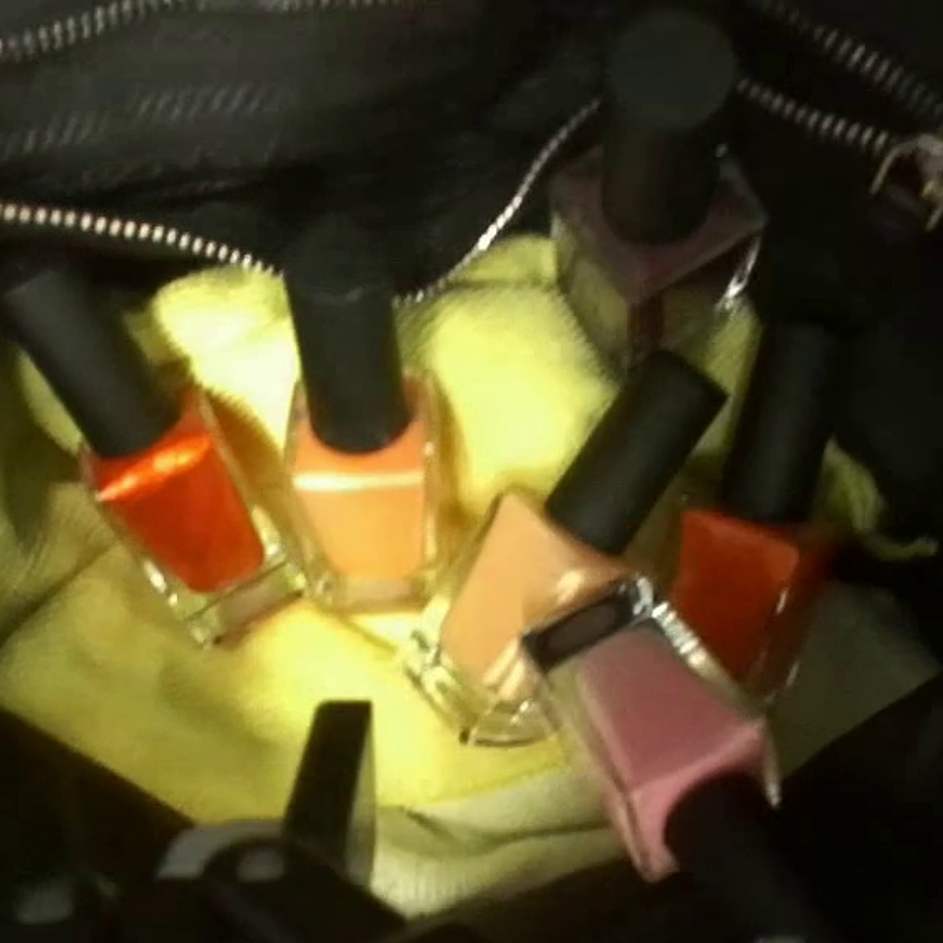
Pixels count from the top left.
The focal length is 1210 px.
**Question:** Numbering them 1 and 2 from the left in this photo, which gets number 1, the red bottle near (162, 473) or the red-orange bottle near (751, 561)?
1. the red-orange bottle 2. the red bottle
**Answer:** 2. the red bottle

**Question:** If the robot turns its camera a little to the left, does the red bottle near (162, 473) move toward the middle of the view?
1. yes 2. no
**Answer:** 1. yes

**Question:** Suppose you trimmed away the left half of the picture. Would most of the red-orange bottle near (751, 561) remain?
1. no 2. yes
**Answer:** 2. yes

